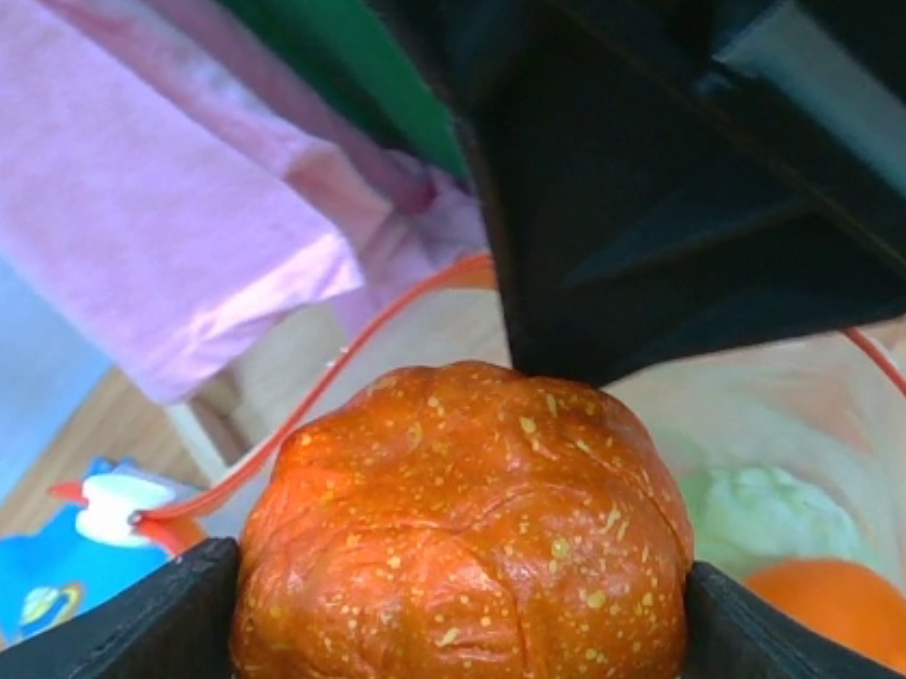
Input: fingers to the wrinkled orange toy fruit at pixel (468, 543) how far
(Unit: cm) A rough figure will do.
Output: 3 cm
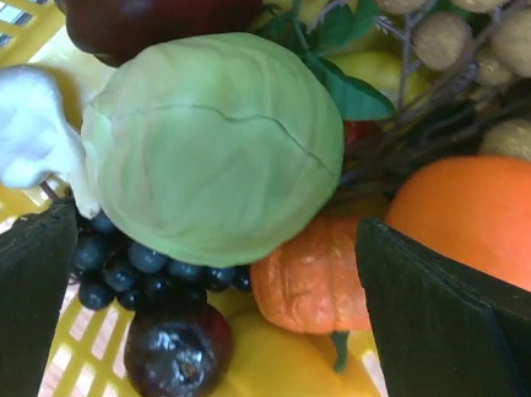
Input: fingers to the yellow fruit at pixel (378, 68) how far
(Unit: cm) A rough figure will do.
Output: 11 cm
